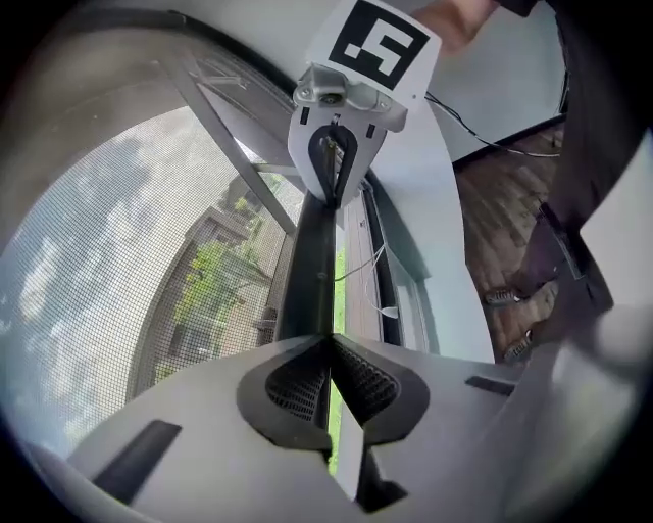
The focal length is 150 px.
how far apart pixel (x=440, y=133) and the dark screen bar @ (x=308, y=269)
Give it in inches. 21.8 inches
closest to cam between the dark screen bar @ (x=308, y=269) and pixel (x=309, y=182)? the dark screen bar @ (x=308, y=269)
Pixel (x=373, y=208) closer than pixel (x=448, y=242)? yes
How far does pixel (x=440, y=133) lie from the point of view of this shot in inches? 12.4 inches
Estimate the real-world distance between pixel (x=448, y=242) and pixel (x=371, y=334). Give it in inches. 29.5 inches
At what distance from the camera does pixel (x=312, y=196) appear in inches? 6.0 inches
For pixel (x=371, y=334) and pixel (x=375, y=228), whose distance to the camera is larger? pixel (x=375, y=228)
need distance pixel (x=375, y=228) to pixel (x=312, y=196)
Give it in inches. 10.3 inches
